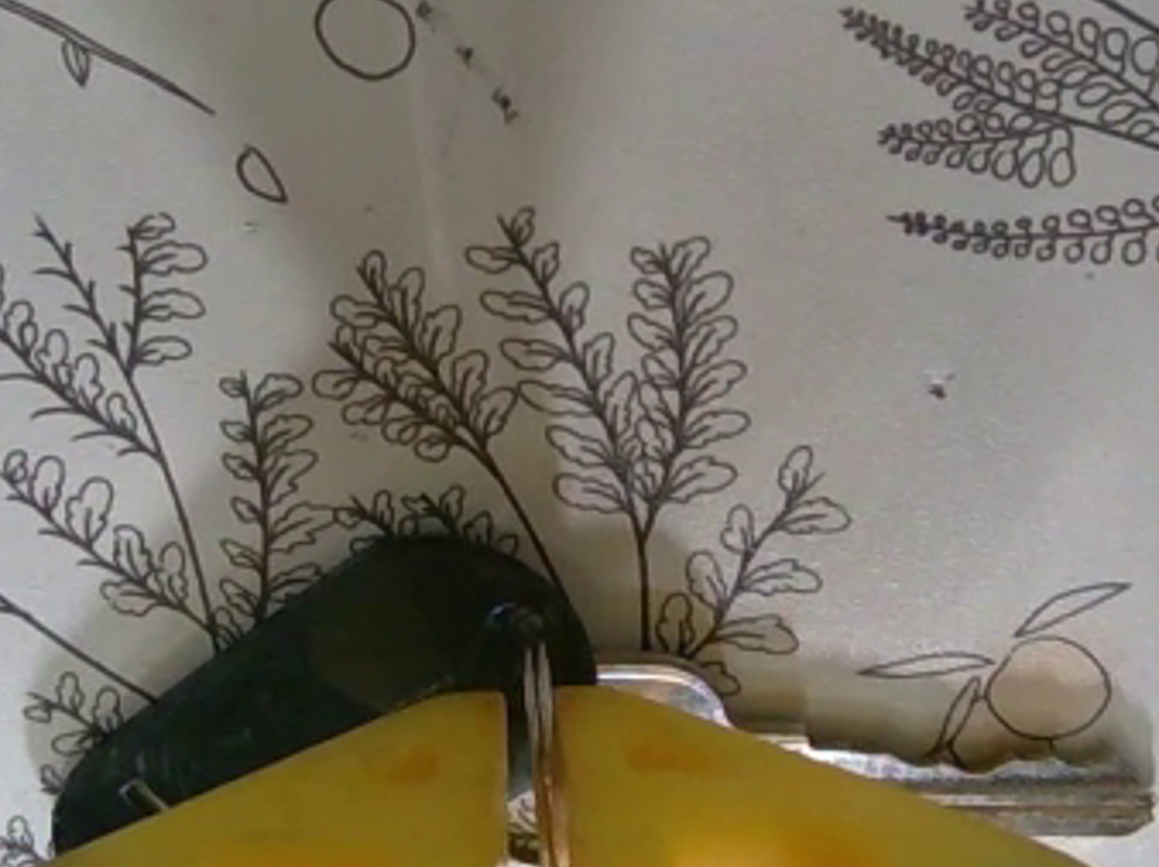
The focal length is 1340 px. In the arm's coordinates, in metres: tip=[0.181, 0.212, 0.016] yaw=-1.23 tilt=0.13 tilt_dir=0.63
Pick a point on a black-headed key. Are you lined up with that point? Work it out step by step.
Black-headed key: at (372, 639)
Where the gripper would land: (532, 691)
Offset right in the picture ≈ -0.012 m
Offset up in the picture ≈ 0.006 m
Picture right, in the arm's axes = (cos(yaw), sin(yaw)) = (cos(-1.23), sin(-1.23)) = (0.334, -0.942)
Picture up, in the arm's axes = (-sin(yaw), cos(yaw)) = (0.942, 0.334)
Move = offset right × picture right + offset up × picture up = -0.012 × (0.334, -0.942) + 0.006 × (0.942, 0.334) = (0.002, 0.013) m
Target = tip + move = (0.181, 0.212) + (0.002, 0.013) = (0.183, 0.225) m
Length of the move = √(0.002² + 0.013²) = 0.013 m
Lined up (within 0.02 m)? 0.013 < 0.02, so yes
